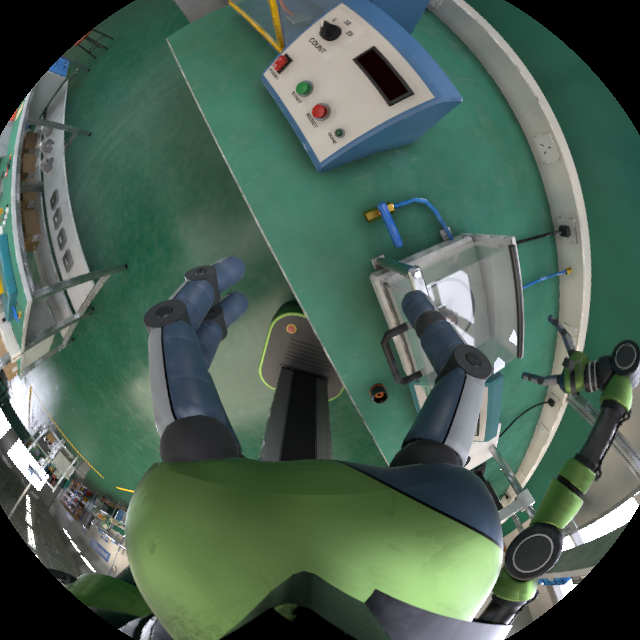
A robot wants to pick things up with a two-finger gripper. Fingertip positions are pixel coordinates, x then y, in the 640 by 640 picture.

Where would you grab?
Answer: [[370, 231], [397, 216]]

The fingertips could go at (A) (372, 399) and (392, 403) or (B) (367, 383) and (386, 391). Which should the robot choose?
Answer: B

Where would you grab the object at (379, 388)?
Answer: [[365, 384], [388, 390]]

